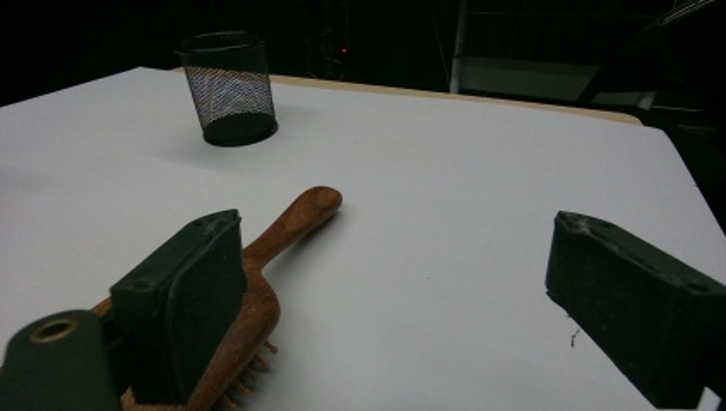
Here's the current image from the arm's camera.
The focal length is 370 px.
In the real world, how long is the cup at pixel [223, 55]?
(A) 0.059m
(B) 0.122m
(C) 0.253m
(B) 0.122m
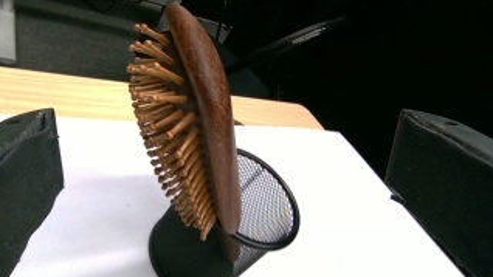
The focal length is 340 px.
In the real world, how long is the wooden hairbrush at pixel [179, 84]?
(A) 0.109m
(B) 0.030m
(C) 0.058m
(A) 0.109m
